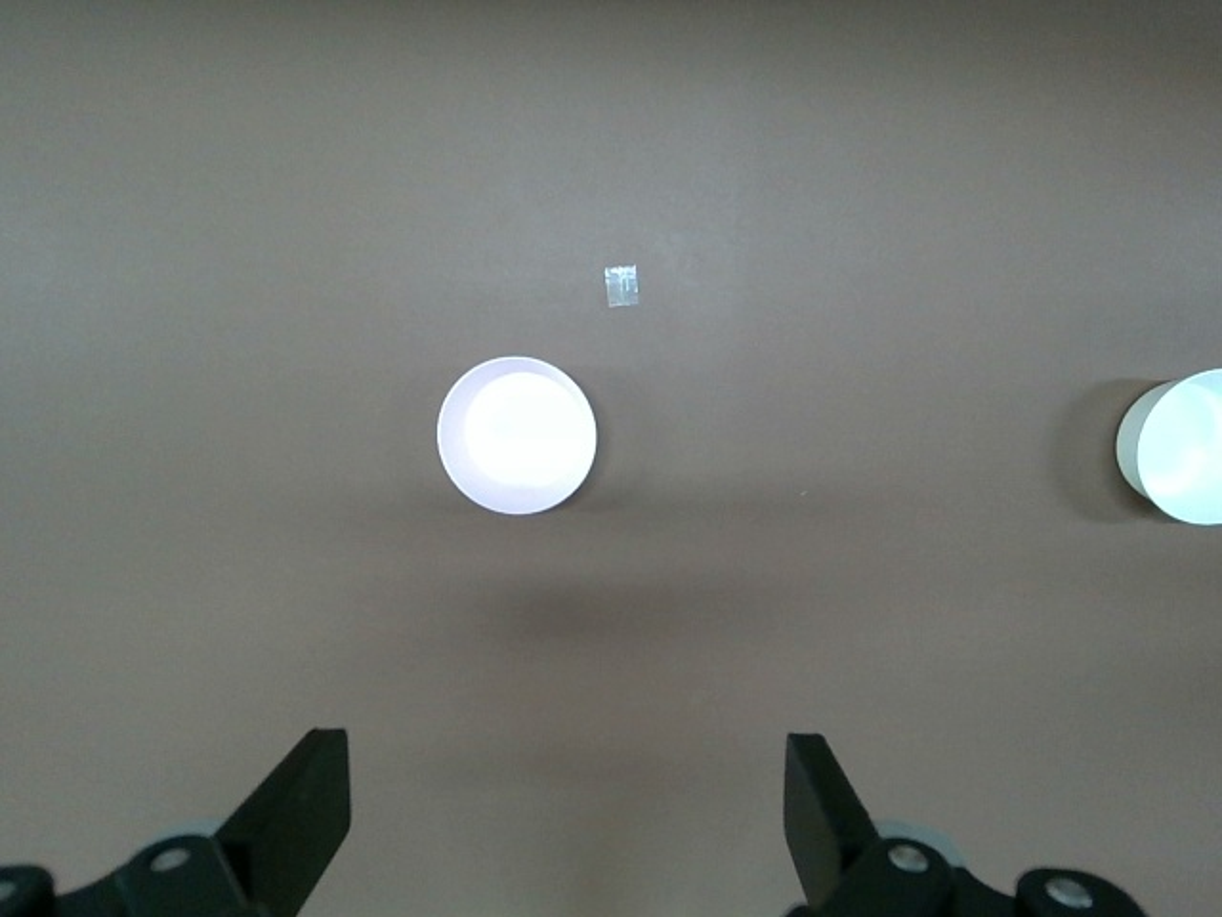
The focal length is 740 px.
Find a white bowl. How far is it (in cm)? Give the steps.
Location: (1177, 449)
Edge pixels: (1168, 383), (1168, 516)
Size in pixels = 516 − 383 = 133 px
Real size ≈ 10.6 cm
Depth = focal length × real size / size in pixels = 740 × 10.6 / 133 = 59.0 cm
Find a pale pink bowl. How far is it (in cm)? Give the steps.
Location: (516, 434)
Edge pixels: (459, 378), (574, 493)
Size in pixels = √((574 − 459)² + (493 − 378)²) = 163 px
Real size ≈ 12.6 cm
Depth = focal length × real size / size in pixels = 740 × 12.6 / 163 = 57.2 cm
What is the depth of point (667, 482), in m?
0.602
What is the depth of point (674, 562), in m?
0.612
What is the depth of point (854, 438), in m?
0.594
